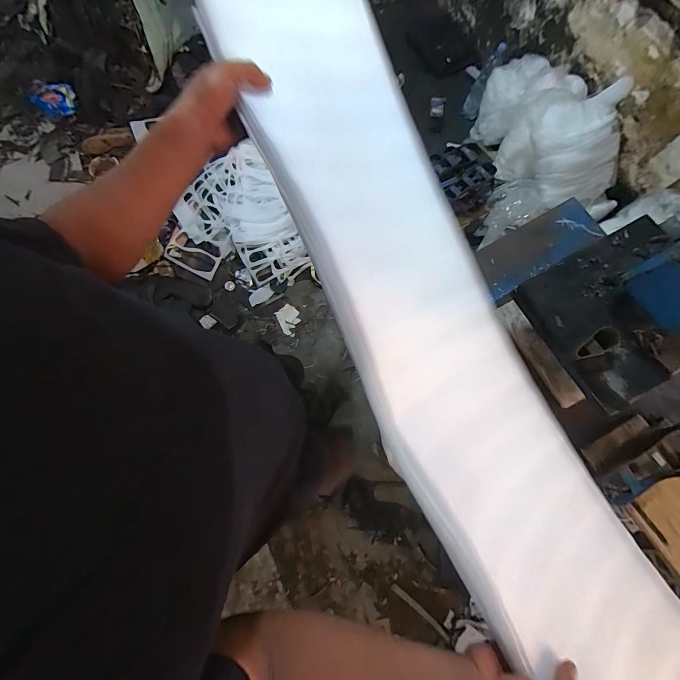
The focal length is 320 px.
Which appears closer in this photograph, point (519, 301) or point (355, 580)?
point (519, 301)

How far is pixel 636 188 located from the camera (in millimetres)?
1286

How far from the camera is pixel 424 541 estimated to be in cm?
125.4

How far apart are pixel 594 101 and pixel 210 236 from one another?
5.134ft

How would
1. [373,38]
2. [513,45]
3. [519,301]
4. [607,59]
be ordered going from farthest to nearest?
1. [513,45]
2. [607,59]
3. [519,301]
4. [373,38]

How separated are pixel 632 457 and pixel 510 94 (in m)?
1.505

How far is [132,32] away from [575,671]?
2.199m

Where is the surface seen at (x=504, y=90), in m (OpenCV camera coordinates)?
(0.714, -1.086, 1.392)

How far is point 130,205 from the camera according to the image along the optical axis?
1.307 ft

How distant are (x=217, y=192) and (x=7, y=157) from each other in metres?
0.947

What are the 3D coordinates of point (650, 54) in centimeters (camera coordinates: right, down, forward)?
(106.0, -97.5, 109.2)

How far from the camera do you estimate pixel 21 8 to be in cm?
146.9

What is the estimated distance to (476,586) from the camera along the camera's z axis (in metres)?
0.357

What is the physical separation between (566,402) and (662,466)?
18.9 cm

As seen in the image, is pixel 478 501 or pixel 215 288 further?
pixel 215 288

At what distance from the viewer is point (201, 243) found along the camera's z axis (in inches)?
56.39

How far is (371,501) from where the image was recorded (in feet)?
4.173

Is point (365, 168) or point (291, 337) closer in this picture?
point (365, 168)

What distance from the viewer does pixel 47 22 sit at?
1366mm

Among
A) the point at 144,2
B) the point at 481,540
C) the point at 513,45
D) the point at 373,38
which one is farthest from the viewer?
the point at 513,45

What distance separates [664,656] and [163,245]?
1808 mm

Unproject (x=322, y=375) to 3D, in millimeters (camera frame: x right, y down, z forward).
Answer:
(-78, 156, 1414)

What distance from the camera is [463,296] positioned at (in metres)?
0.496
